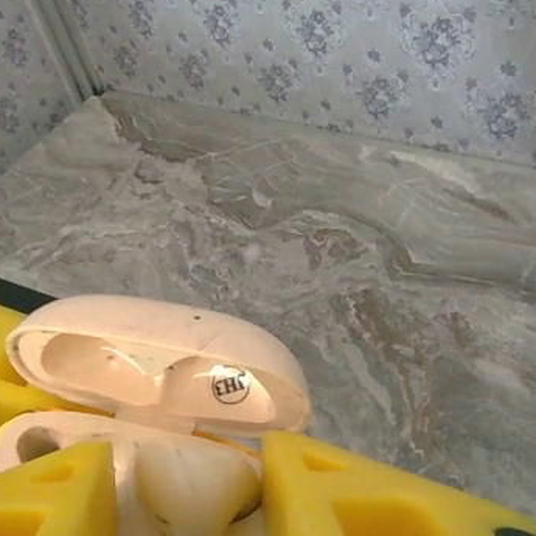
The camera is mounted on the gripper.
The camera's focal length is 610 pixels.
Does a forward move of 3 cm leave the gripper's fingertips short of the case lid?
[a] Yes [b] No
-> b
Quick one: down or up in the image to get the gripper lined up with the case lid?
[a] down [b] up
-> b
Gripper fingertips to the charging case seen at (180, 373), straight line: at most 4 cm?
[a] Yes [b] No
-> a
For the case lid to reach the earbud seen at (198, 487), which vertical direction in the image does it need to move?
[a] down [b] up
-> a
